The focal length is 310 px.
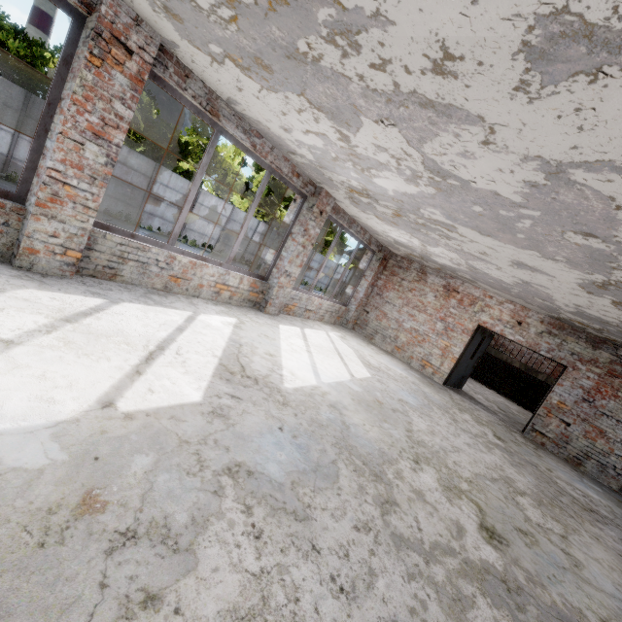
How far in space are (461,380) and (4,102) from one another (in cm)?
2085

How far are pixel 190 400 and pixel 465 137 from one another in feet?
11.2

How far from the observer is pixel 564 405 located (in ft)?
27.0

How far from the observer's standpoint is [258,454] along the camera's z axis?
104 inches

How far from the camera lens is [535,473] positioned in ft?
19.2

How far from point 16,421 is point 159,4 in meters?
3.86

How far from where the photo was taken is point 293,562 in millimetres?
1891

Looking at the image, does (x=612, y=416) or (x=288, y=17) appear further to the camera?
(x=612, y=416)

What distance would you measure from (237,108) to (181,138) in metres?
24.5

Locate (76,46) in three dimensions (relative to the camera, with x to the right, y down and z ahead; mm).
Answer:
(-2591, -2924, 3434)

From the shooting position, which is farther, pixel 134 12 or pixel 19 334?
pixel 134 12

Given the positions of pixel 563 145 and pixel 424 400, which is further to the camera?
pixel 424 400

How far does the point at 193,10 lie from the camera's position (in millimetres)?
2857

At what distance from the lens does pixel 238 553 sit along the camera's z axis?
1780mm

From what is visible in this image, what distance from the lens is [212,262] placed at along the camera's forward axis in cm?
609

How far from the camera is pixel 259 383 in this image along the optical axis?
12.8 ft

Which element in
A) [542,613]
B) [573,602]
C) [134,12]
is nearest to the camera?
[542,613]

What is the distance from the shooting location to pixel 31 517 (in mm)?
1474

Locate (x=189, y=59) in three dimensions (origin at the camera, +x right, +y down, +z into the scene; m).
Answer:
(-1.55, -3.19, 3.95)

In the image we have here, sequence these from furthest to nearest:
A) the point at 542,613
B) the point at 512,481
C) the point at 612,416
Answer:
the point at 612,416, the point at 512,481, the point at 542,613

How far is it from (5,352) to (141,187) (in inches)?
740

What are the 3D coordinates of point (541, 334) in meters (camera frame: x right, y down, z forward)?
(6.44, 0.66, 8.68)

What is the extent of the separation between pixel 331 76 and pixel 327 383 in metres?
3.99
